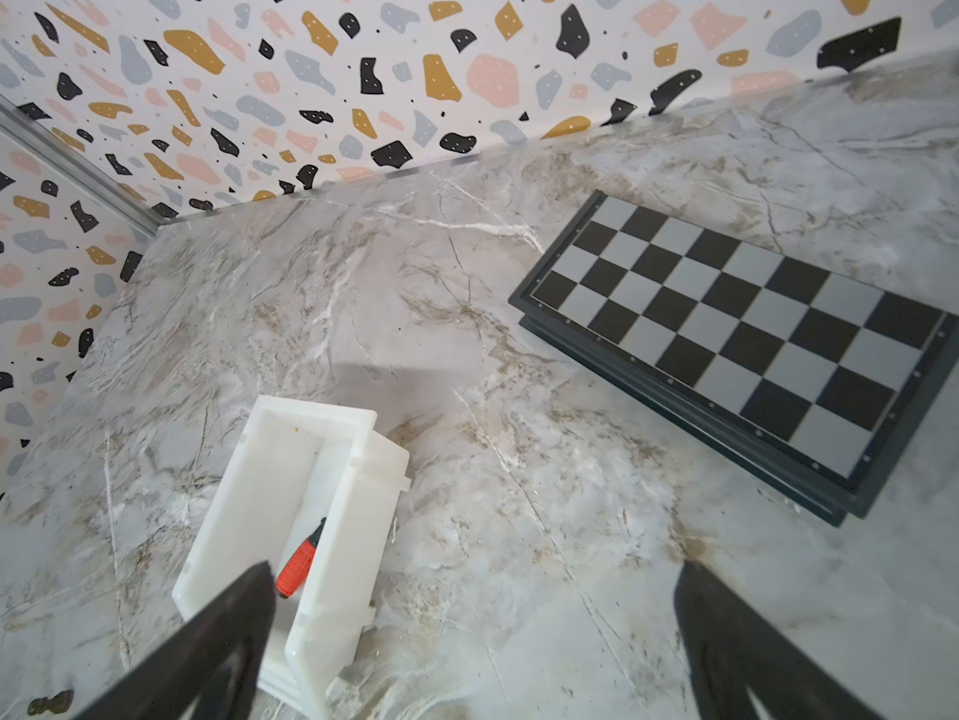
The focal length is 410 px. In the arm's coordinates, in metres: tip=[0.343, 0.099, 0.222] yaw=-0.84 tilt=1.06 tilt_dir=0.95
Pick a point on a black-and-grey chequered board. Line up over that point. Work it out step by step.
Black-and-grey chequered board: at (798, 349)
Going straight down, the gripper lands at: (594, 610)
Offset right in the image ≈ 0.145 m
Offset up in the image ≈ 0.125 m
Image right, in the arm's axes = (cos(yaw), sin(yaw)) = (cos(-0.84), sin(-0.84)) = (0.667, -0.745)
Image up, in the arm's axes = (-sin(yaw), cos(yaw)) = (0.745, 0.667)
Move = offset right × image right + offset up × image up = 0.145 × (0.667, -0.745) + 0.125 × (0.745, 0.667) = (0.190, -0.025) m
Goal = tip + move = (0.343, 0.099) + (0.190, -0.025) = (0.533, 0.074) m
Distance to move = √(0.190² + (-0.025)²) = 0.192 m
Lined up to begin with (within 0.02 m)? 0.192 ≥ 0.02, so no
